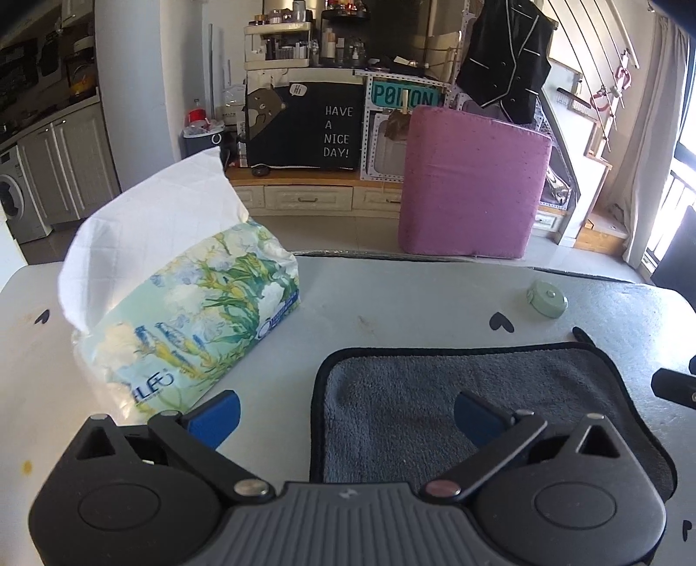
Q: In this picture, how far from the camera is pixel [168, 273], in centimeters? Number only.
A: 18.7
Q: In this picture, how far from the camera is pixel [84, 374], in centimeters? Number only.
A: 15.9
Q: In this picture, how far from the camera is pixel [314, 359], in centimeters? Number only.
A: 25.5
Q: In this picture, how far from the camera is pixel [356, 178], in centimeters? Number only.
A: 163.8
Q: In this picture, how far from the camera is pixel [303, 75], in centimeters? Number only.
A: 125.3
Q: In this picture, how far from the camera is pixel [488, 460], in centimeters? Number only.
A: 6.9
